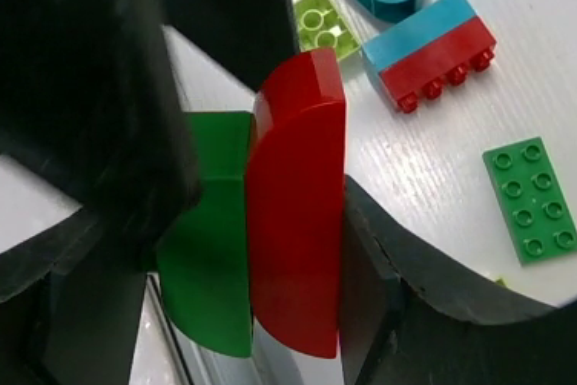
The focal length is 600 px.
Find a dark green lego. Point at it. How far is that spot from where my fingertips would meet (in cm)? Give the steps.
Where the fingertips would meet: pixel (239, 186), depth ≈ 14.9 cm
Dark green lego: pixel (520, 171), depth ≈ 32.9 cm
Forward = object depth - fingertip depth = 32.9 - 14.9 = 18.0 cm
Right of the fingertips ≈ 14.7 cm
Down from the fingertips ≈ 1.5 cm
Total distance = √(forward² + right² + down²) = √(18.0² + 14.7² + 1.5²) = 23.3 cm
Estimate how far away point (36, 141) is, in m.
0.08
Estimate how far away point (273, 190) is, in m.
0.12
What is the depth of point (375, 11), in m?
0.37
